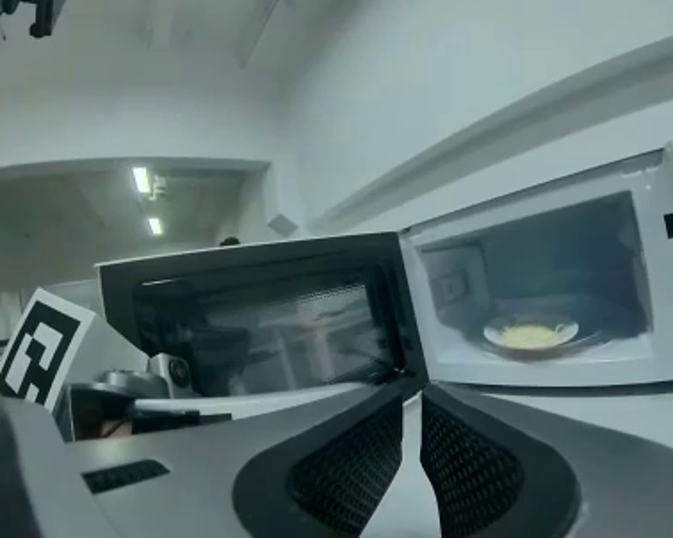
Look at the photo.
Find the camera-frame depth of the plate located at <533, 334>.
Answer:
Approx. 0.29m.
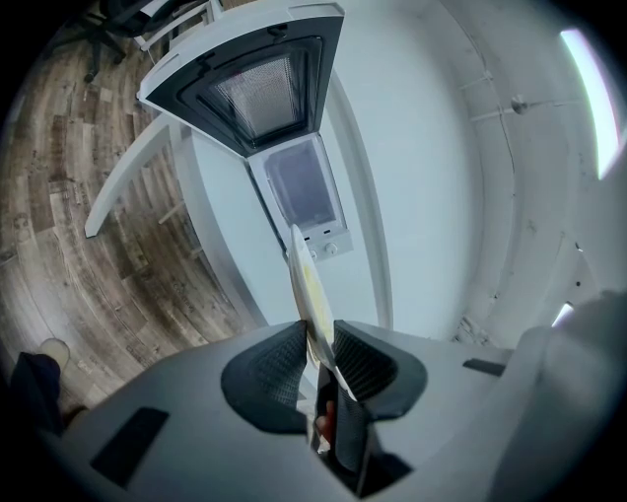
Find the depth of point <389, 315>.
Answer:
Approx. 1.76m.
